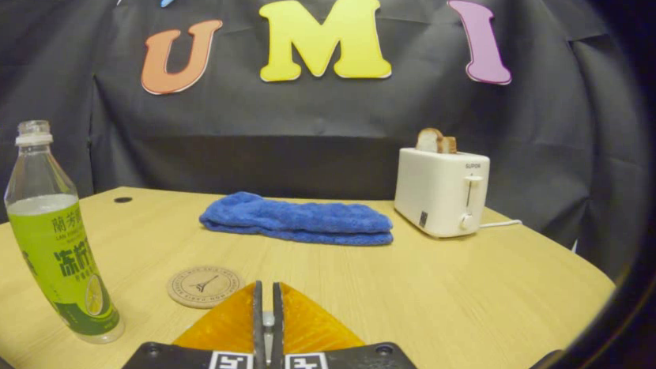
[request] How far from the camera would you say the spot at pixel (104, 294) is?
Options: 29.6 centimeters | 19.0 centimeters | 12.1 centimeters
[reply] 12.1 centimeters
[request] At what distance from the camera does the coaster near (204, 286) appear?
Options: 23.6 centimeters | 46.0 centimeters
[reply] 23.6 centimeters
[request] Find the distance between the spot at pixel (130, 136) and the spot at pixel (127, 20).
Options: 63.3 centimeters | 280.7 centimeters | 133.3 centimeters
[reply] 63.3 centimeters
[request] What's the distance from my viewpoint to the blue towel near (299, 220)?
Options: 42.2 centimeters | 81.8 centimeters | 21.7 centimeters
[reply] 42.2 centimeters
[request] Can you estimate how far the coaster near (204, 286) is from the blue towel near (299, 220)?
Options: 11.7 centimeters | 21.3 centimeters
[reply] 21.3 centimeters
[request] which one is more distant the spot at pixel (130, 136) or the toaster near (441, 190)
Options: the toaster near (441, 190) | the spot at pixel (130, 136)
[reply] the spot at pixel (130, 136)
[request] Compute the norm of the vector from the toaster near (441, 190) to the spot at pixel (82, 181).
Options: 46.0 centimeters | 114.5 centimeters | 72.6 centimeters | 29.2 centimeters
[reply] 114.5 centimeters
